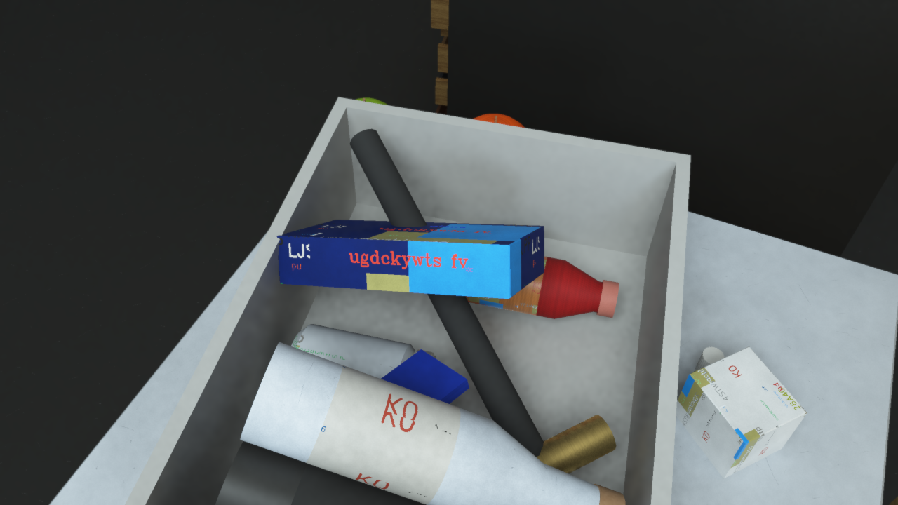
the hammer @ (x=473, y=338) depth from viewpoint - 571 mm.
depth of the box @ (x=737, y=411) - 566 mm.
foreground pick, the surface at (x=44, y=206) vs the bottle @ (x=400, y=439) - The bottle @ (x=400, y=439).
the surface at (x=1, y=135) z-depth - 2217 mm.
range to the surface at (x=626, y=238) - 719 mm.
the surface at (x=541, y=125) camera depth - 1113 mm.
